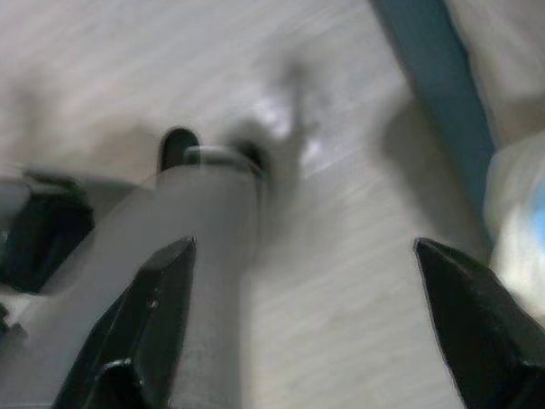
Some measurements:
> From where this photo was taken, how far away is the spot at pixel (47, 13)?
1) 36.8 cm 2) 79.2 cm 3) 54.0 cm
3
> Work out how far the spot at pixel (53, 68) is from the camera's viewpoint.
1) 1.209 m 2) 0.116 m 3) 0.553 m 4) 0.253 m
3
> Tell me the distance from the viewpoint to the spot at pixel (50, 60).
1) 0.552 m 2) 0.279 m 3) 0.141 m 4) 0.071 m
1
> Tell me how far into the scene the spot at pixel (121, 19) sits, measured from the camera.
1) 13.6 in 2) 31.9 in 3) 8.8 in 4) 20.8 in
4
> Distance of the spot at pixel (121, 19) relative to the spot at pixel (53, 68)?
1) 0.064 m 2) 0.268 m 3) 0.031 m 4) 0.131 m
4
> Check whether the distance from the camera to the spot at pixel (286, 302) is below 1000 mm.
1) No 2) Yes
2
